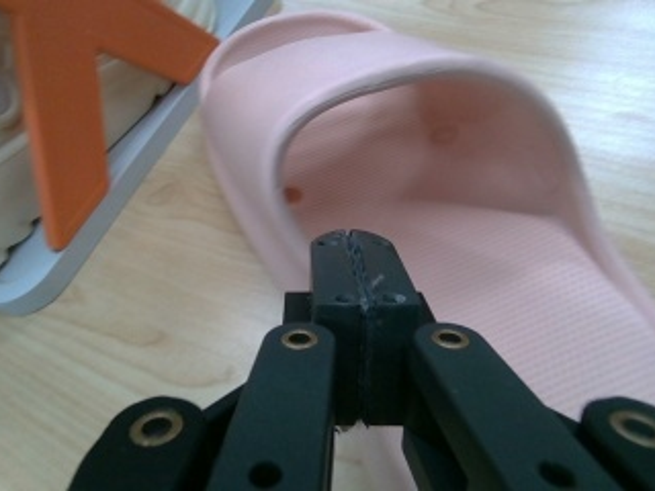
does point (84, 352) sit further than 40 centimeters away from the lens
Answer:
No.
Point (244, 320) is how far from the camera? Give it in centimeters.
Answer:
Roughly 17.0 centimeters.
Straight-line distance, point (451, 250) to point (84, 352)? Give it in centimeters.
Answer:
Roughly 14.9 centimeters.
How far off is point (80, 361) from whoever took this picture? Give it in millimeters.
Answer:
Roughly 172 millimeters.
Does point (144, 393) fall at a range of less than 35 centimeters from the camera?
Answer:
Yes.
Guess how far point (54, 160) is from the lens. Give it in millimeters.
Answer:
Roughly 172 millimeters.
